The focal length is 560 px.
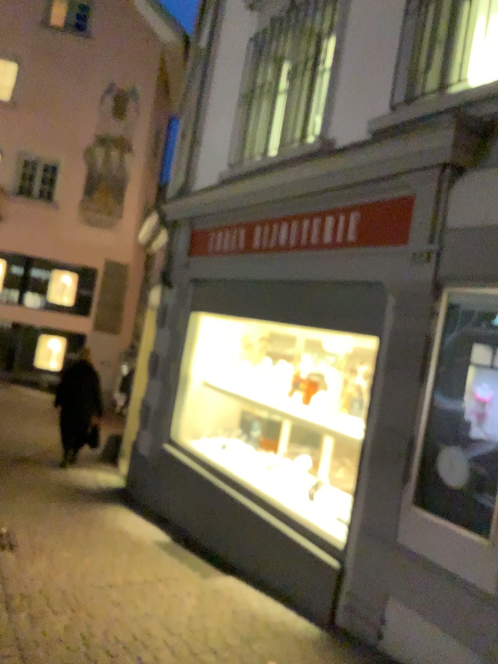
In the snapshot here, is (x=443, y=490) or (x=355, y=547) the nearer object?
(x=443, y=490)

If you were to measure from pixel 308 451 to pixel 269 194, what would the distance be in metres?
2.06

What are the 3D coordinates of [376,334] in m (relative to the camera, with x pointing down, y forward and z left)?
(0.06, 3.30, -0.75)

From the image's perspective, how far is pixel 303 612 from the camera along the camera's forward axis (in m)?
3.34

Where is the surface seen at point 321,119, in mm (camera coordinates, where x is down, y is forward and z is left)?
(-1450, 3957, -519)

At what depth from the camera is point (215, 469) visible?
4.85 metres

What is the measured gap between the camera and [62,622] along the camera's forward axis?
281 centimetres

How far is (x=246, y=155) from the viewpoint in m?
4.62

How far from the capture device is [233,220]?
4.89m

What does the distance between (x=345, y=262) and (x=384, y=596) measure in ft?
6.34

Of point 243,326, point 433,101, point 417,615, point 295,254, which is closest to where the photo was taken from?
point 417,615

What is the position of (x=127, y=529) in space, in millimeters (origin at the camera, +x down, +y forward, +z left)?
(1699, 4660, 1006)

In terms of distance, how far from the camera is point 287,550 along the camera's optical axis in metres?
3.57

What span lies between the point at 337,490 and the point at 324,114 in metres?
2.72

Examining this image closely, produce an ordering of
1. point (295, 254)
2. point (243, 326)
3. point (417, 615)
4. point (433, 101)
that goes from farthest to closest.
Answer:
point (243, 326) → point (295, 254) → point (433, 101) → point (417, 615)

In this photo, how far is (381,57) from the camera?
357 cm

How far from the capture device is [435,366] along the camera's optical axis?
2871mm

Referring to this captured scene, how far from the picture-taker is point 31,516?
447 centimetres

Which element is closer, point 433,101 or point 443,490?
point 443,490

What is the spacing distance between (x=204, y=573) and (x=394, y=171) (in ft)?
9.47

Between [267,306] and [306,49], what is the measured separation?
203 centimetres

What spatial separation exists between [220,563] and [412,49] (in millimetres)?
3717

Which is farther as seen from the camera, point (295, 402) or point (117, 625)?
point (295, 402)
